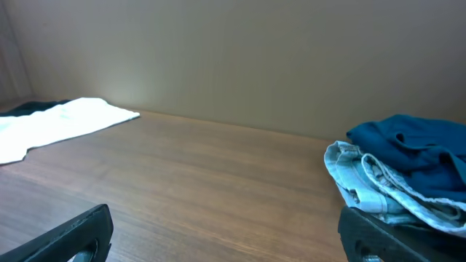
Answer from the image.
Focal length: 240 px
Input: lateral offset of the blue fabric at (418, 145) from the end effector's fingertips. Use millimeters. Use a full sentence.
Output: The lateral move that lines the hand up with the blue fabric at (418, 145) is 285 mm right.
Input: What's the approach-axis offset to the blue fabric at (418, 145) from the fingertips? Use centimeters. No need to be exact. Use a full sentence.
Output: The forward offset of the blue fabric at (418, 145) from the gripper's fingertips along the approach axis is 25 cm.
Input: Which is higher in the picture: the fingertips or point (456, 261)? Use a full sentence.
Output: The fingertips are higher in the picture.
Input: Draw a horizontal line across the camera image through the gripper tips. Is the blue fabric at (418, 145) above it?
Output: Yes.
